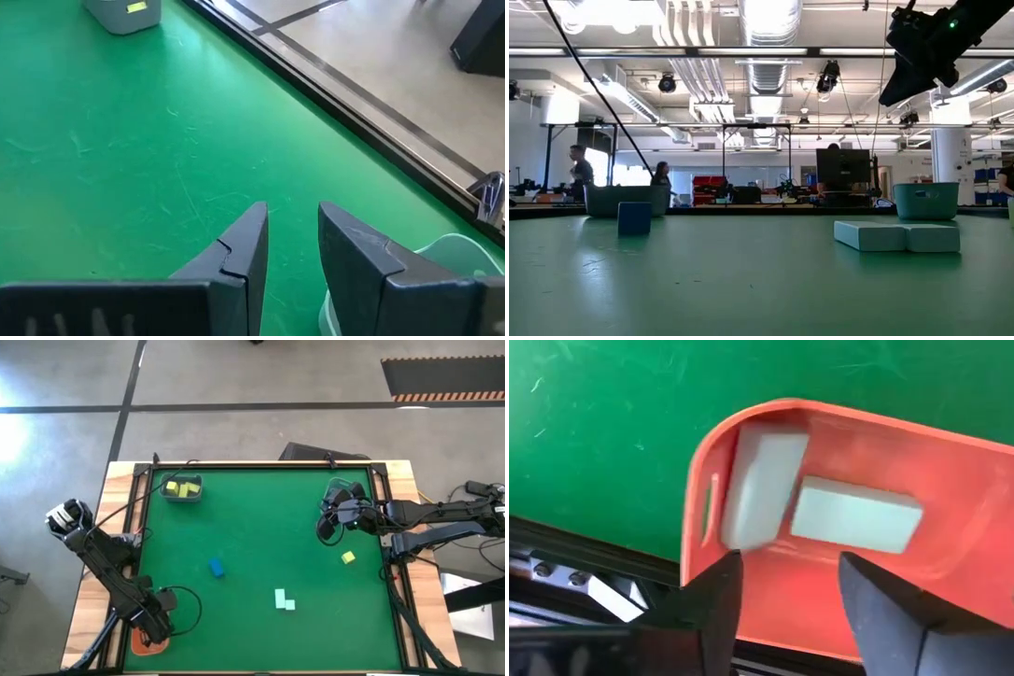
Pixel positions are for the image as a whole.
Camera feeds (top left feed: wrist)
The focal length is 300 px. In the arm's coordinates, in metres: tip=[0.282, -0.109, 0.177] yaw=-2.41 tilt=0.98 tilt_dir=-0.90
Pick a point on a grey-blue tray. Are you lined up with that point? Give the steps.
Grey-blue tray: pixel (450, 254)
Going straight down, the gripper lands at: (259, 311)
Error right in the image ≈ 0.175 m
Error up in the image ≈ 0.047 m
Image right, in the arm's axes = (cos(yaw), sin(yaw)) = (cos(-2.41), sin(-2.41)) = (-0.744, -0.668)
Image up, in the arm's axes = (-sin(yaw), cos(yaw)) = (0.668, -0.744)
Move = error right · image right + error up · image up = 0.175 · (-0.744, -0.668) + 0.047 · (0.668, -0.744) = (-0.099, -0.152) m
New position = tip + move = (0.282, -0.109) + (-0.099, -0.152) = (0.183, -0.261) m
Length of the move = √((-0.099)² + (-0.152)²) = 0.181 m
Lined up (within 0.02 m)? 0.181 ≥ 0.02, so no
